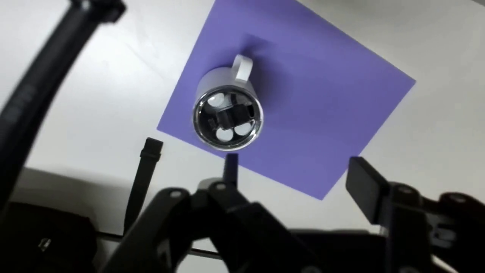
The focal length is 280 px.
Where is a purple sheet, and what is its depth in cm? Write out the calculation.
Position in the image: (318, 105)
Edge pixels: (194, 50), (375, 133)
Apparent span = √((375 - 194)² + (133 - 50)²) = 199 px
Actual span ≈ 32.5 cm
Depth = focal length × actual span / apparent span = 280 × 32.5 / 199 = 45.7 cm
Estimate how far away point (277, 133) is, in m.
0.457
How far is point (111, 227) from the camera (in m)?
0.515
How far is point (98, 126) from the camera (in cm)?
42.5
